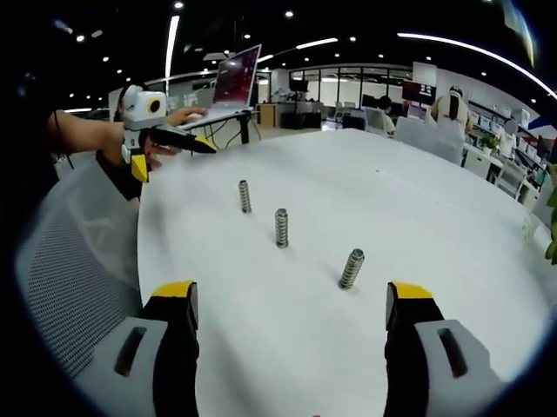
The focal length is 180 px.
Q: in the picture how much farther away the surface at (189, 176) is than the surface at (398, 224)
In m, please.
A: 0.18 meters
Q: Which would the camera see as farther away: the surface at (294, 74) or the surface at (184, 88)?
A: The surface at (294, 74)
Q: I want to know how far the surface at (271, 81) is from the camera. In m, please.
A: 5.20 meters
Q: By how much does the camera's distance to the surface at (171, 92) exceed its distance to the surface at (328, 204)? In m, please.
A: 3.73 meters
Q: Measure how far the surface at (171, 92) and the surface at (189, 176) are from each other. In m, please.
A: 5.89 meters
